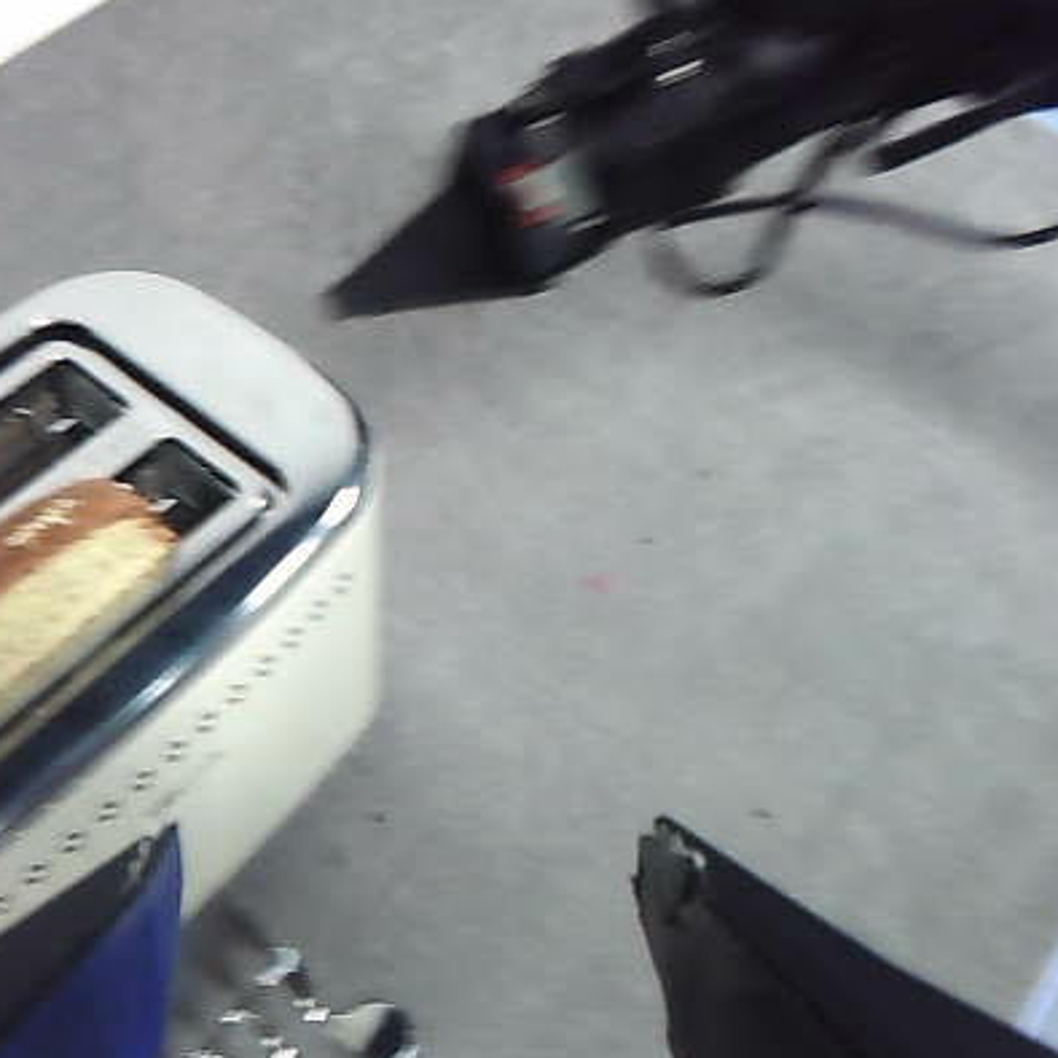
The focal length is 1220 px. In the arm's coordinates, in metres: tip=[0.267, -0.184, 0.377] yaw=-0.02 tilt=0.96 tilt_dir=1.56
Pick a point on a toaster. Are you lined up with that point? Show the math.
Toaster: pixel (213, 707)
Going straight down, the gripper lands: below the image
Error right in the image: about -0.069 m
Error up in the image: about 0.144 m
Image right, in the arm's axes = (cos(yaw), sin(yaw)) = (cos(-0.02), sin(-0.02)) = (1.000, -0.020)
Image up, in the arm's axes = (-sin(yaw), cos(yaw)) = (0.020, 1.000)
Move = error right * image right + error up * image up = -0.069 * (1.000, -0.020) + 0.144 * (0.020, 1.000) = (-0.066, 0.145) m
Target = tip + move = (0.267, -0.184) + (-0.066, 0.145) = (0.201, -0.039) m
Distance to move = sqrt((-0.066)^2 + 0.145^2) = 0.159 m
Lined up (within 0.02 m)? 0.159 >= 0.02, so no
